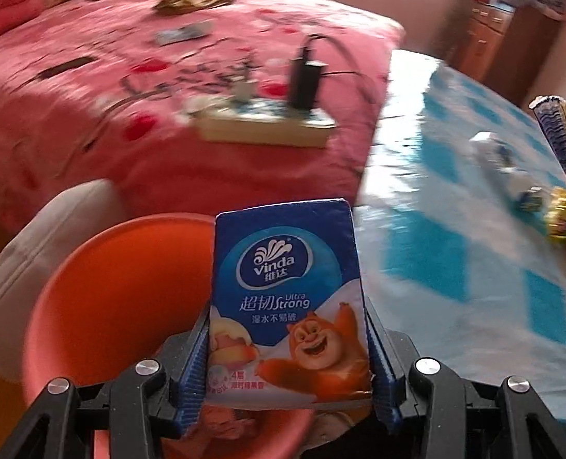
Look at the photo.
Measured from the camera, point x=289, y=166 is 0.351 m away.
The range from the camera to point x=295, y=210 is 0.114 m.
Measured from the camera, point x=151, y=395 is 0.068 m away.
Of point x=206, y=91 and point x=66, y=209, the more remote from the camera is point x=206, y=91.
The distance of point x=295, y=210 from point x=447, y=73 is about 0.503 m.
